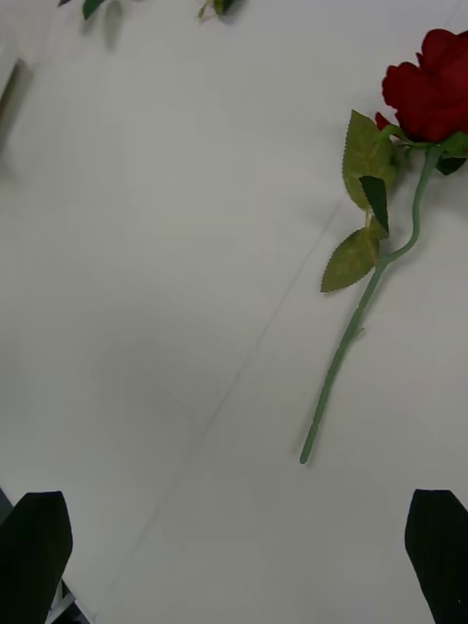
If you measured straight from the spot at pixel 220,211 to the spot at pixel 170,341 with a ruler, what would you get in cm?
~13.6 cm
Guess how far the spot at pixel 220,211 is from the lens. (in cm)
~36.2 cm
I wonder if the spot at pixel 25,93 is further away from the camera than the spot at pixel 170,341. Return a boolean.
True
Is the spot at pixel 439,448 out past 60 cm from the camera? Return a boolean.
False
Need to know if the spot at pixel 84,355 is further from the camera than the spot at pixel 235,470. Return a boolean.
True
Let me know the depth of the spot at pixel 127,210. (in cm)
~41.9 cm
